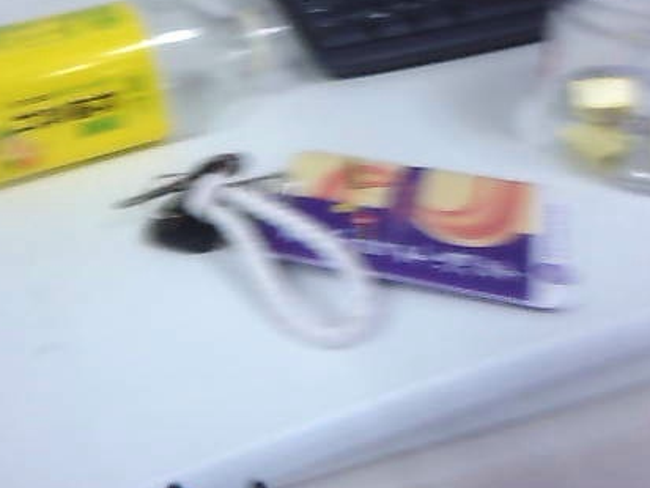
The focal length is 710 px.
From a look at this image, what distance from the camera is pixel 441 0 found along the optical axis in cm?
39.0

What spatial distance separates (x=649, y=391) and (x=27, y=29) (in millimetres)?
291

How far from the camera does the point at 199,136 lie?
0.336 metres

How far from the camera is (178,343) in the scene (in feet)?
0.766

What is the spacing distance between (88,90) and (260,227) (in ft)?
0.330

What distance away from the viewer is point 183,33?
30.8 centimetres

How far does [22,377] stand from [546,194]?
0.665ft

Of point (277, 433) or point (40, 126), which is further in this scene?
point (40, 126)

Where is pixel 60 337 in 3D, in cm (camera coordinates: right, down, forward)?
(-8.9, 3.1, 23.7)

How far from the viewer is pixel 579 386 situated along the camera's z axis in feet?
0.831

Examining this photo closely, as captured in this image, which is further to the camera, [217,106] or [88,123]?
[217,106]

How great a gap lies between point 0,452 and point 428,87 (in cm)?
25.6

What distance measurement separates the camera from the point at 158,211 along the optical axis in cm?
27.4

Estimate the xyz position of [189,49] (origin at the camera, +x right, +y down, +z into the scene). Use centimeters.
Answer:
(-6.0, -8.6, 31.2)

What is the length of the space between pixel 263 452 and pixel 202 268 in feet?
0.268

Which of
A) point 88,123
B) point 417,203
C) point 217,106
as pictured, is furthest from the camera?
point 217,106

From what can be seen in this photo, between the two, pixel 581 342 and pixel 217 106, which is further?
pixel 217 106

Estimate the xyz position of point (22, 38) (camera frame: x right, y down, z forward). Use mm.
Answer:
(-126, -86, 291)

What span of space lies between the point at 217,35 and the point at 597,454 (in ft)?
0.769

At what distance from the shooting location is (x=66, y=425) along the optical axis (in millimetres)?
210

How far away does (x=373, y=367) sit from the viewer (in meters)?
0.223

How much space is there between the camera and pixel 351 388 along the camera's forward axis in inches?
8.57

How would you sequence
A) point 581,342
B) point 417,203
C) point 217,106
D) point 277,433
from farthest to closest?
point 217,106
point 417,203
point 581,342
point 277,433
